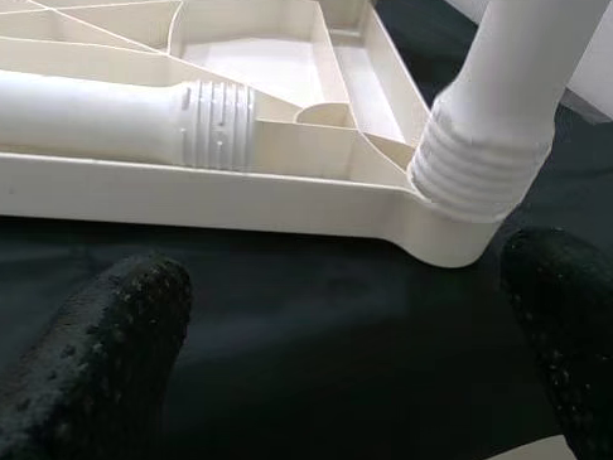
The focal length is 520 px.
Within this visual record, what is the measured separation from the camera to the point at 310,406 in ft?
0.656

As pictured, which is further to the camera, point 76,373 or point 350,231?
point 350,231

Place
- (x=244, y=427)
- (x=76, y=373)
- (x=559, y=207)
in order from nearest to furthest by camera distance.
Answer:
(x=76, y=373), (x=244, y=427), (x=559, y=207)

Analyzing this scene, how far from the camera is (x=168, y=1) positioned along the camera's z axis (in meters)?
0.353

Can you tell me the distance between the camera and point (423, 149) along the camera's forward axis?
22.1 cm

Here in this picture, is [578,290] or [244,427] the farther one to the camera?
[244,427]

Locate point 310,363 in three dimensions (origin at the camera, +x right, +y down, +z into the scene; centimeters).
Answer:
(0.2, 5.1, 19.8)

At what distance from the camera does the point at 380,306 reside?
0.721ft

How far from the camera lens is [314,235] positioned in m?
0.244

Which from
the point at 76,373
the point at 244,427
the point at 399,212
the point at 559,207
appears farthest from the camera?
the point at 559,207

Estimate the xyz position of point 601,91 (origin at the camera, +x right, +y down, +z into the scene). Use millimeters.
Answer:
(260, -122, 446)

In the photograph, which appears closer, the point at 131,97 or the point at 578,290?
the point at 578,290

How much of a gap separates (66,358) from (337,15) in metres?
0.417

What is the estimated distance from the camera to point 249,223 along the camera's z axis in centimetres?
22.6

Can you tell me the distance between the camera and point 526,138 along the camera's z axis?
197 mm

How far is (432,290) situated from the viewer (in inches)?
9.07

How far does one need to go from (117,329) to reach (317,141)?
19.4cm

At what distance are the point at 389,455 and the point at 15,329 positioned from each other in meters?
0.165

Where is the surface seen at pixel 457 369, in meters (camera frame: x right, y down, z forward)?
(0.066, 0.061, 0.224)

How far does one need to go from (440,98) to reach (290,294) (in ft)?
0.337

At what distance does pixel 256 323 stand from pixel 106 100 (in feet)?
0.356

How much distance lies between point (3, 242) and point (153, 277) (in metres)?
0.157

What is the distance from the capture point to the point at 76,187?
0.683 ft
